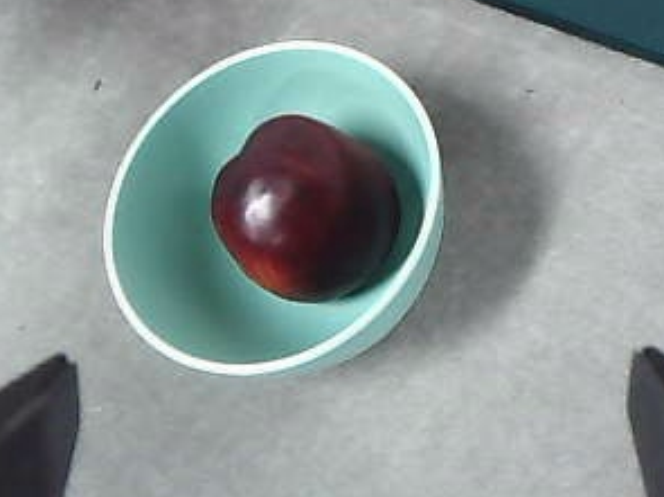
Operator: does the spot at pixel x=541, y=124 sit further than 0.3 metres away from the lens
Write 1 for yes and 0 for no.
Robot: 1
